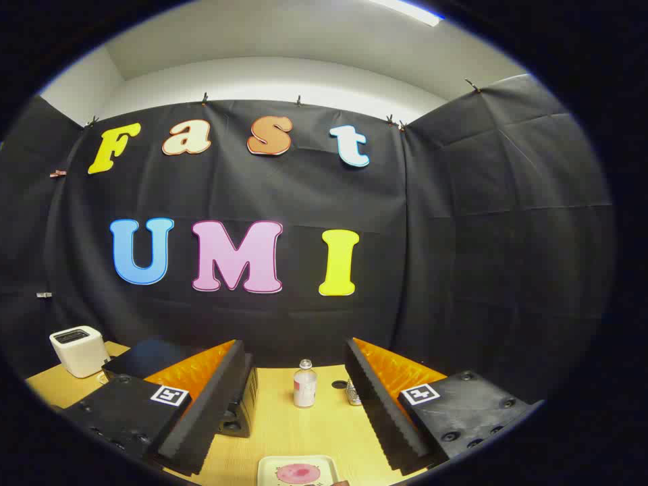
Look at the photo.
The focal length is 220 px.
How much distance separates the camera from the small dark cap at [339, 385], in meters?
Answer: 0.585 meters
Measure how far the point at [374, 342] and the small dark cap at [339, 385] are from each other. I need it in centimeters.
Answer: 41.4 centimeters
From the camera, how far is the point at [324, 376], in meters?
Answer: 0.641 meters
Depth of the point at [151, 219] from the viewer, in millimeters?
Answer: 702 millimeters
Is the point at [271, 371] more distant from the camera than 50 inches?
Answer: No
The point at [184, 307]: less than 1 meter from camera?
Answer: Yes
